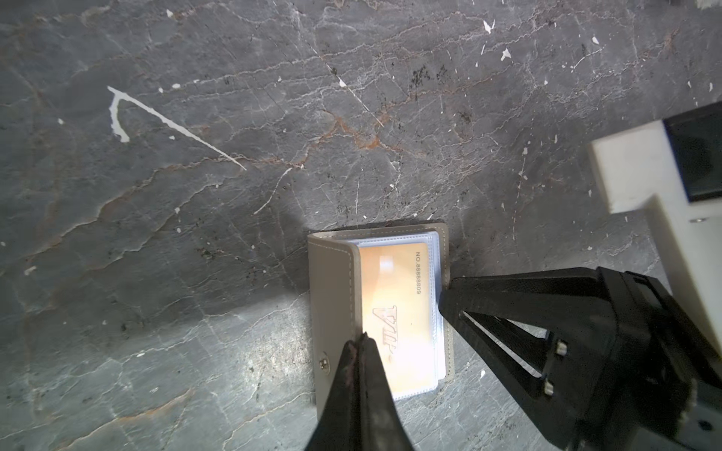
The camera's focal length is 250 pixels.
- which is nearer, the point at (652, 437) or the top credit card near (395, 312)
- the point at (652, 437)
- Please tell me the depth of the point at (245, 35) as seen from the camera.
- 14.1 centimeters
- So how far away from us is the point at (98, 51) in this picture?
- 12.1 centimeters
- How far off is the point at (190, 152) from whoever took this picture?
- 13.4 centimeters
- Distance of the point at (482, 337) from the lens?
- 13.8 centimeters
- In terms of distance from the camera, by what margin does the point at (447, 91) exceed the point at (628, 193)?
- 8.1 centimeters
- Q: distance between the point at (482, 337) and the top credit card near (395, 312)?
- 4.9 centimeters
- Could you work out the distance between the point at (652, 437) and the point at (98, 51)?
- 26.9 centimeters
